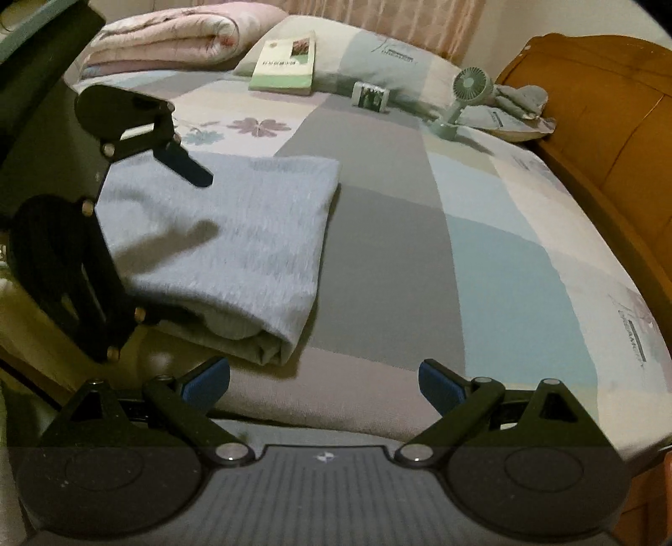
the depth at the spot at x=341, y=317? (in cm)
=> 24.2 cm
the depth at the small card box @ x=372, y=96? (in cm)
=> 65.0 cm
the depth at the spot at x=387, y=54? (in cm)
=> 69.6 cm
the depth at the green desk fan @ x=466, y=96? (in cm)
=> 56.9 cm
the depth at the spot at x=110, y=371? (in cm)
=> 17.5 cm
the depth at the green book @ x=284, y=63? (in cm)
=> 69.7 cm
